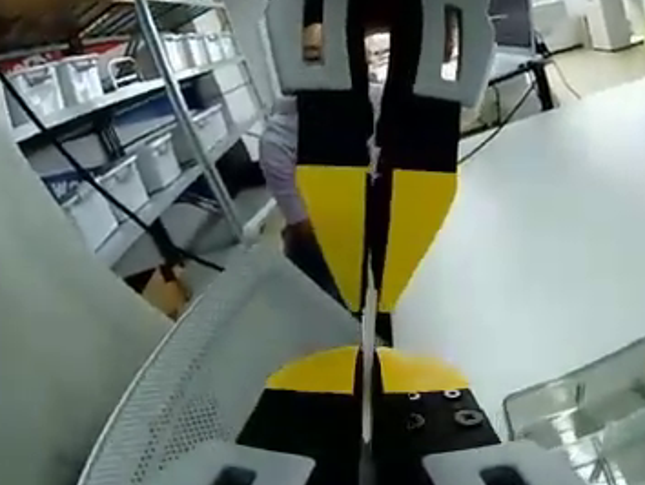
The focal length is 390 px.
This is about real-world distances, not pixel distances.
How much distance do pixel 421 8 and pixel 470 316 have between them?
12.57 inches

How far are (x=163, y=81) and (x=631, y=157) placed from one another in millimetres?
2100

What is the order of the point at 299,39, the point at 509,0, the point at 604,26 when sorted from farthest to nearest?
the point at 604,26, the point at 509,0, the point at 299,39

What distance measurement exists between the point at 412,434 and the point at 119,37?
96.18 inches

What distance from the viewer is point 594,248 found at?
13.40 inches

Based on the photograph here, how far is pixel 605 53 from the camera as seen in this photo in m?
2.960

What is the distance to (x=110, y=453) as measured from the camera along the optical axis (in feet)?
0.543

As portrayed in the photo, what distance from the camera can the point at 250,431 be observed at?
2.85 inches

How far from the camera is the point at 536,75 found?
82.0cm

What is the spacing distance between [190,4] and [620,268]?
105.82 inches

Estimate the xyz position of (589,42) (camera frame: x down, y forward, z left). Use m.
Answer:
(-2.165, 3.165, -3.051)

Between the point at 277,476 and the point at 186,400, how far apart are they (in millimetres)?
194

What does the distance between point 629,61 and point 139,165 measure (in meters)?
4.208

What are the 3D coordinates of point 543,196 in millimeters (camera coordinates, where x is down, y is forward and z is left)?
(-55, 465, -304)

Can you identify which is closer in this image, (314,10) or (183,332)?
(314,10)

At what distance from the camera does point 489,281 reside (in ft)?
1.267

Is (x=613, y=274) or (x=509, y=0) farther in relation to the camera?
(x=509, y=0)

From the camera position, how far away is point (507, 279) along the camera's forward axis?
1.228ft

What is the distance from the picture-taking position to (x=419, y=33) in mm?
105

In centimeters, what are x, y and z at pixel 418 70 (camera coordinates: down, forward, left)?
(-5.1, 10.5, -2.9)

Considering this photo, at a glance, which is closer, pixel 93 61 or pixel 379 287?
pixel 379 287

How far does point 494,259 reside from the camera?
411mm

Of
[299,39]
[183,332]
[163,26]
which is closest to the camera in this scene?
[299,39]
